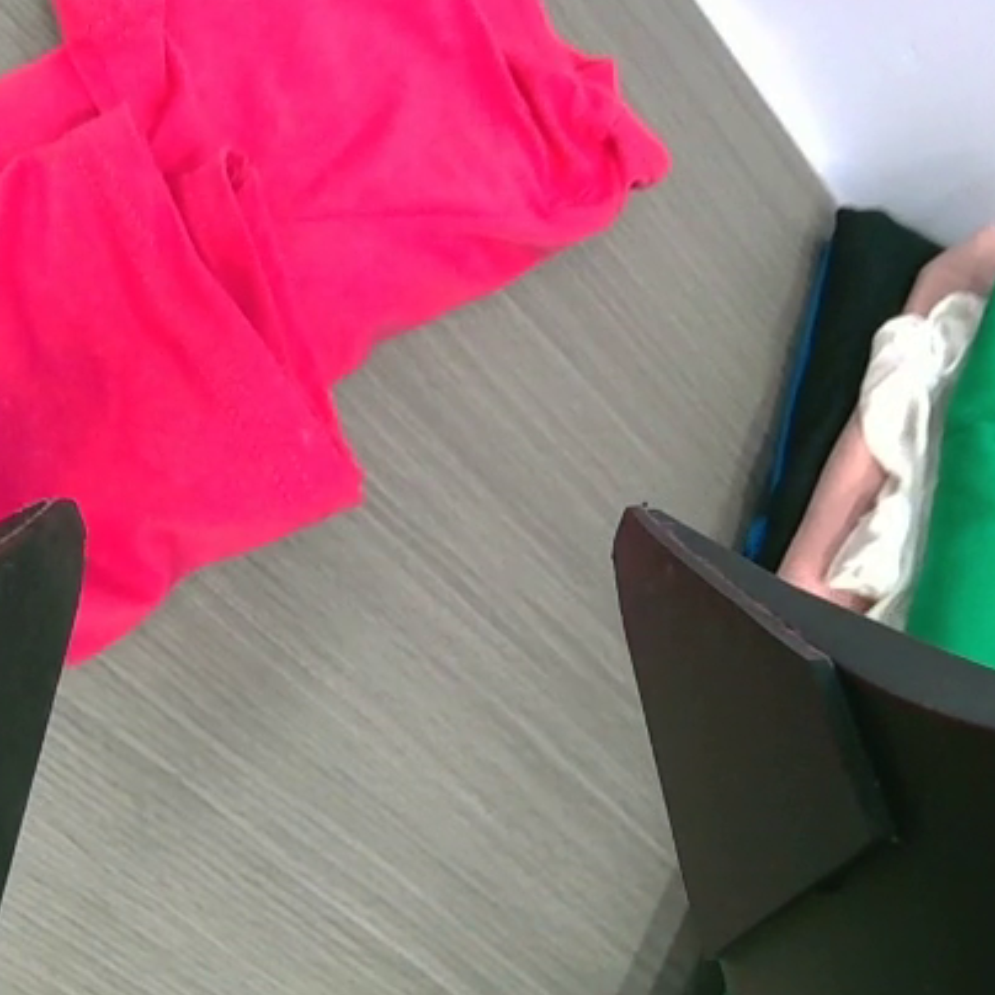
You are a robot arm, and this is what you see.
Sideways adjustment for the white cloth near [917, 350] (centimeters)? Count right as positive.
Answer:
24.2
What's the remaining forward stroke to the white cloth near [917, 350] (centimeters)?
Answer:
20.6
